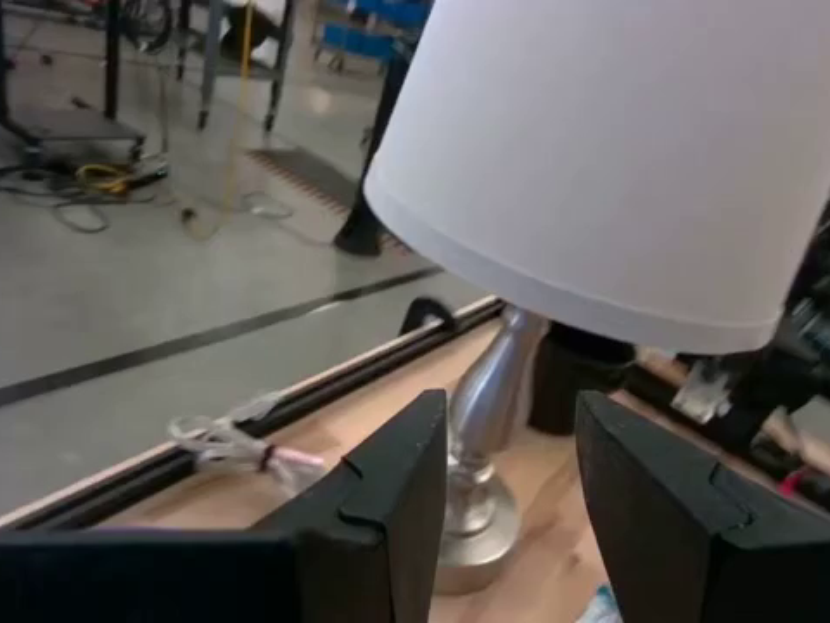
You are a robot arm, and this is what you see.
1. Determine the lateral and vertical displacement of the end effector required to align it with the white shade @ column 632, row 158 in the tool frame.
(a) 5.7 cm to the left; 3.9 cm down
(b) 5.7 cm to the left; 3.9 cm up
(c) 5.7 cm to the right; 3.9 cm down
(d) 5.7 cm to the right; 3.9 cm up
d
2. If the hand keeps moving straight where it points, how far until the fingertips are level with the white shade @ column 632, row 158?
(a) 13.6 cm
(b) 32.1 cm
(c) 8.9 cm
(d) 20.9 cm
a
